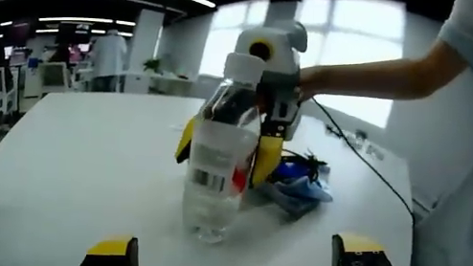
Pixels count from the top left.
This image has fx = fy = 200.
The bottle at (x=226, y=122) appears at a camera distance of 15 cm.
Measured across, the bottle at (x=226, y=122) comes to 5 cm.
